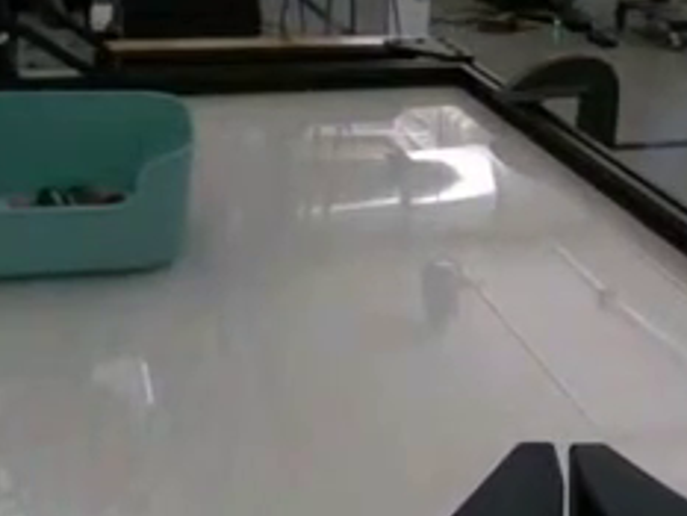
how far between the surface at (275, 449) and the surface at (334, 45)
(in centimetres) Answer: 53.2 centimetres
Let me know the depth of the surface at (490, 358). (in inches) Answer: 16.0 inches
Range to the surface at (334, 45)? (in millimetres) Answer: 818 millimetres
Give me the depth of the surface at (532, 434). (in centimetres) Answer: 35.4 centimetres
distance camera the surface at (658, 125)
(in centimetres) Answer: 341.3 centimetres
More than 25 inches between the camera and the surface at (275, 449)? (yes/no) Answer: no
